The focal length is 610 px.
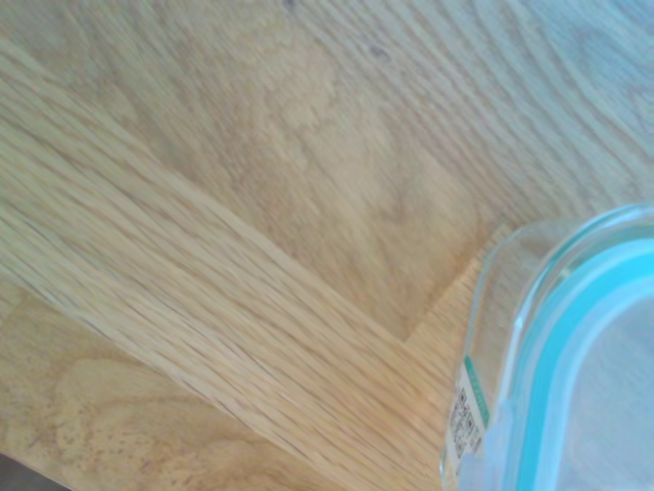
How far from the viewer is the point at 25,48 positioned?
0.506 ft

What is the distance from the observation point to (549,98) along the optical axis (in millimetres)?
192

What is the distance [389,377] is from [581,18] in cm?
12.7

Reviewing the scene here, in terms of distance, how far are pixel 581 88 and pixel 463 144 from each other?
0.043 metres

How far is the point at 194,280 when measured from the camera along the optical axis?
0.584 ft

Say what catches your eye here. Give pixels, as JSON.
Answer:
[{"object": "glass wall", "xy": [481, 358]}]

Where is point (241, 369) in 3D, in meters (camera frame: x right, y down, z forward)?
(-0.029, 0.037, 0.188)

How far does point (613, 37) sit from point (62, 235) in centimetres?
17.4

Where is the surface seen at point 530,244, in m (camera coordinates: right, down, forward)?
(0.064, -0.001, 0.202)

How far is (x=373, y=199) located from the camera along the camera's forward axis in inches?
7.32

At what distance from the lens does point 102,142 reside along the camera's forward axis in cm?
16.3

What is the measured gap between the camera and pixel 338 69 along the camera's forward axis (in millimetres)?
175

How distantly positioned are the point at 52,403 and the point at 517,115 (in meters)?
0.162

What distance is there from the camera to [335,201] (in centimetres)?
18.3

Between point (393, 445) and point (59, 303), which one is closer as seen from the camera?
point (59, 303)

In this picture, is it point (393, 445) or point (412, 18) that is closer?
point (412, 18)

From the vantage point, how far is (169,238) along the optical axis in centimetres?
17.3

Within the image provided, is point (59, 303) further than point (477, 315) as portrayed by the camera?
No
